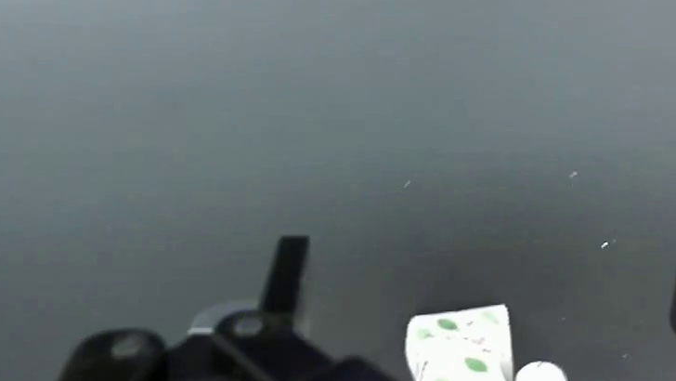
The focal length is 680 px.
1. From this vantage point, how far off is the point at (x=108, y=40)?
approximately 51.2 centimetres
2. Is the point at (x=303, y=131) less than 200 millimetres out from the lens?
no
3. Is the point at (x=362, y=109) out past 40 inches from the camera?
no
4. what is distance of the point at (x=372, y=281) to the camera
approximately 53.1 centimetres
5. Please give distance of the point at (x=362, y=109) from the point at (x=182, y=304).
approximately 21.7 centimetres
